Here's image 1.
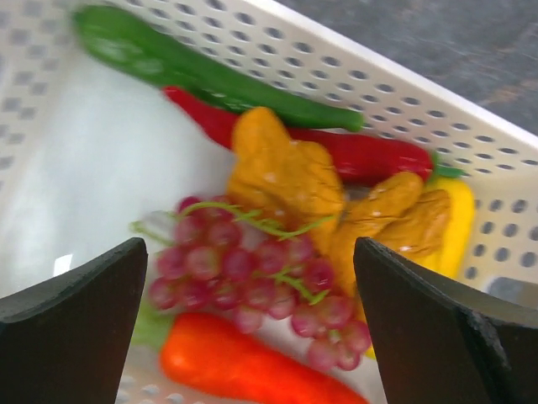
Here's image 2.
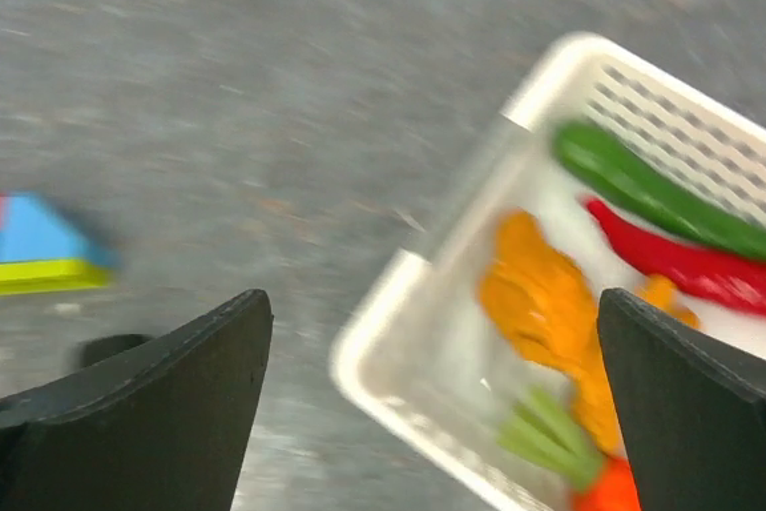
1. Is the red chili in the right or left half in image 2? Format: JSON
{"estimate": "right"}
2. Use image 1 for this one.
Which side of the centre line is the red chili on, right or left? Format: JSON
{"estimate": "right"}
